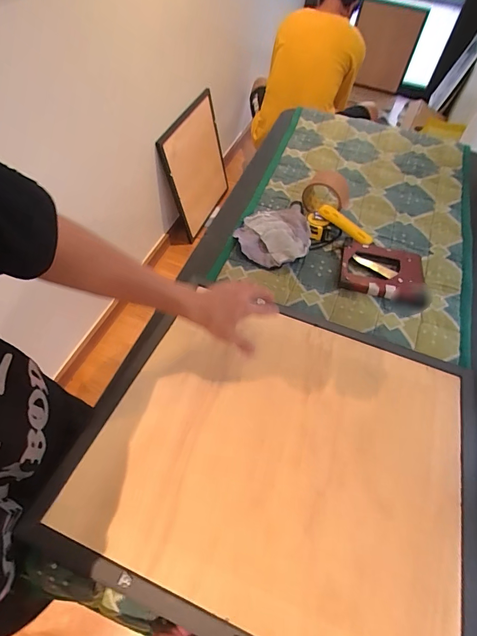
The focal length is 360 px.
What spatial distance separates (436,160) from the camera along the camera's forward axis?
980 millimetres

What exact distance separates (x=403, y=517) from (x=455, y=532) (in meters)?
0.068

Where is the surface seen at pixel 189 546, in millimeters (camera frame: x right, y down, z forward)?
(-57, 264, 415)

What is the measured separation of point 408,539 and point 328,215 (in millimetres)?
576

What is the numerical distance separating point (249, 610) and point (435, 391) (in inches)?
15.46

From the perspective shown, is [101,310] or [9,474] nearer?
[9,474]

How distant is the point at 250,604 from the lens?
38.1cm

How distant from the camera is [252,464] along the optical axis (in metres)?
0.477

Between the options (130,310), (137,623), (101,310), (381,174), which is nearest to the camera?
(137,623)

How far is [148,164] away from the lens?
1.520 meters

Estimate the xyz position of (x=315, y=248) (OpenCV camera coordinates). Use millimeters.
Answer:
(162, -148, 759)

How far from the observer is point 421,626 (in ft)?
1.238

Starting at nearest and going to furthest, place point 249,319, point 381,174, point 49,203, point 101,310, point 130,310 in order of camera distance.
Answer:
point 49,203, point 249,319, point 381,174, point 101,310, point 130,310

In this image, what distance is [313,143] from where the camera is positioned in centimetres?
98.0

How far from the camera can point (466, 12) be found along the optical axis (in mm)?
2011

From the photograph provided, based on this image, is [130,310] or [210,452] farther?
[130,310]

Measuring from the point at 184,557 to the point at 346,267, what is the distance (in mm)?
549

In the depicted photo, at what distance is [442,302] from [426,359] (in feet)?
0.481

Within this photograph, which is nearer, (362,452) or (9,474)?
(9,474)

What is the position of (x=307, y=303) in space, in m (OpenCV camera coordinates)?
(0.130, -0.026, 0.671)

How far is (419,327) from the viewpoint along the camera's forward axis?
651 mm

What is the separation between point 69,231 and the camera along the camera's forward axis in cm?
39.2

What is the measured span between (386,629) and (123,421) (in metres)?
0.385
